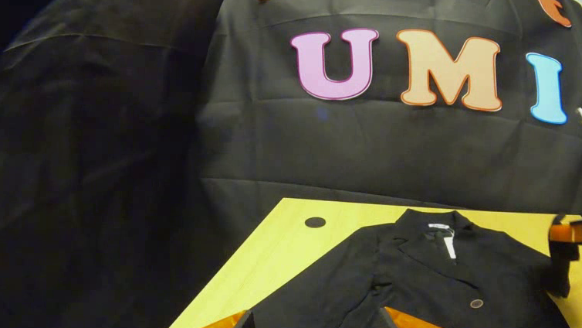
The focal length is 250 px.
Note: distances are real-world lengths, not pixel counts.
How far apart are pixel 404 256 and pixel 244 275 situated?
11.82 inches

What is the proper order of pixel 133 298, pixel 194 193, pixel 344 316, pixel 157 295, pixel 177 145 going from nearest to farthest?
pixel 344 316 → pixel 133 298 → pixel 157 295 → pixel 177 145 → pixel 194 193

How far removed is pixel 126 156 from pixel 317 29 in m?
0.769

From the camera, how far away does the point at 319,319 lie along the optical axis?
263mm

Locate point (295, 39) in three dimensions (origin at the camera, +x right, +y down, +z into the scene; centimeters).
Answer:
(0.1, -52.9, 80.6)

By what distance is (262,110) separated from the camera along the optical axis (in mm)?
894

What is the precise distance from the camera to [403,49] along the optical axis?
2.129 ft

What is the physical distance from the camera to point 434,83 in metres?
0.634

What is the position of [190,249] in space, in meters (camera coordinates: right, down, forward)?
(-0.409, 0.363, 0.855)

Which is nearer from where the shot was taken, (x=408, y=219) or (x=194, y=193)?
(x=408, y=219)

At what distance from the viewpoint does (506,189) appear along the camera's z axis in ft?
1.908

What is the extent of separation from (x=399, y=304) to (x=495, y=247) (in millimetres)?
302

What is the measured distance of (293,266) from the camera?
0.397 metres

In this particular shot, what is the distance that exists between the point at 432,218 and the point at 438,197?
9.47 inches

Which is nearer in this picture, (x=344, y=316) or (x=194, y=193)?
(x=344, y=316)

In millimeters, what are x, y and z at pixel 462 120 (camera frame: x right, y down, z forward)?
(528, -181, 623)

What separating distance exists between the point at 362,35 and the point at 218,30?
0.599 m

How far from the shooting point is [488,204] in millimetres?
621

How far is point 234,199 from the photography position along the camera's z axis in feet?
3.157

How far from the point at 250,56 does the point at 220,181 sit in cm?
58.2

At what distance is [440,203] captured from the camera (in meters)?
0.707

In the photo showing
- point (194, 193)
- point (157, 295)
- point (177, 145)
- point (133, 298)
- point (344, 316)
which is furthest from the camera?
point (194, 193)
